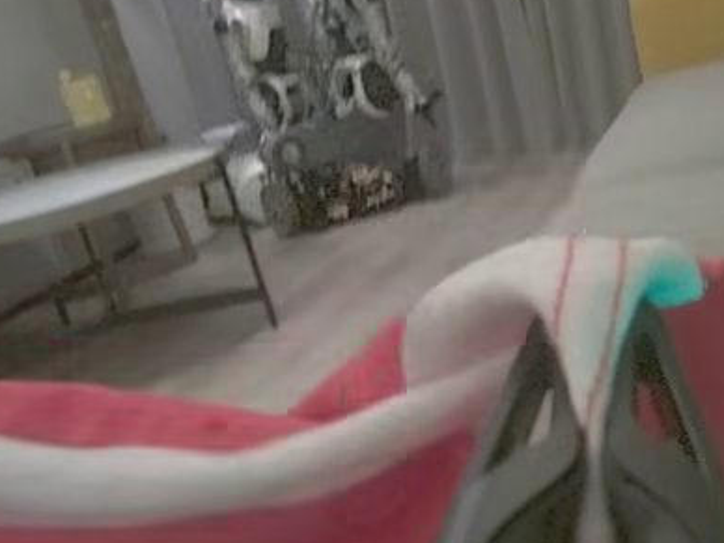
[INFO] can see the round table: True
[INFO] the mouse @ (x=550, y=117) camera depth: Mouse not visible
